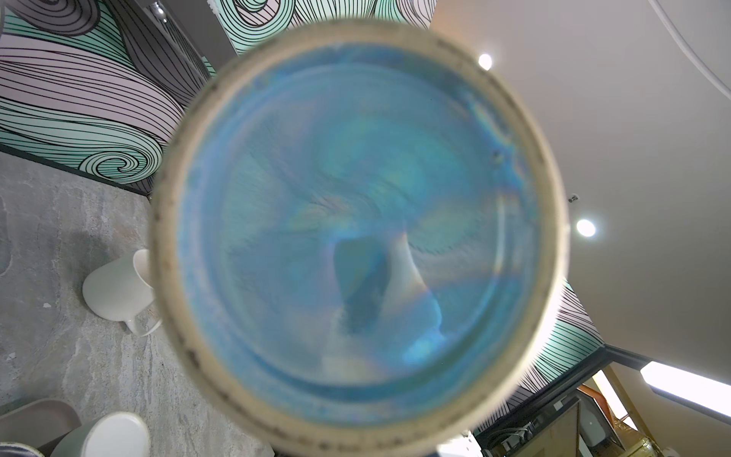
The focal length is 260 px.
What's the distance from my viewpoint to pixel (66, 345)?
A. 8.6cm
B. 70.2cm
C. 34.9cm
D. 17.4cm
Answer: C.
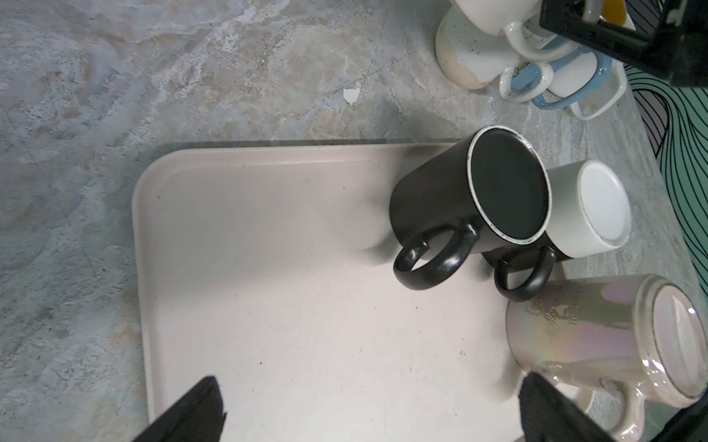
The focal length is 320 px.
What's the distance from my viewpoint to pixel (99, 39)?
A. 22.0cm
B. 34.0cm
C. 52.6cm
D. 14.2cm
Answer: A.
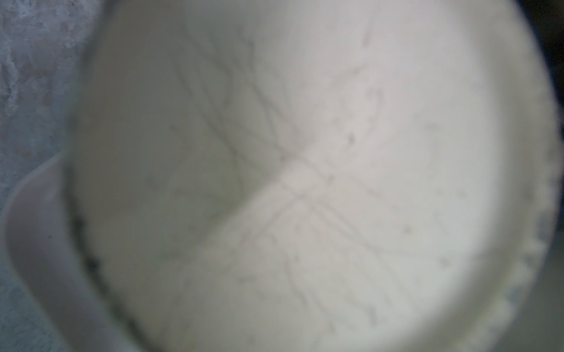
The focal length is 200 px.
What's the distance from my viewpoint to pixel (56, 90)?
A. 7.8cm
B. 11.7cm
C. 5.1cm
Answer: B.
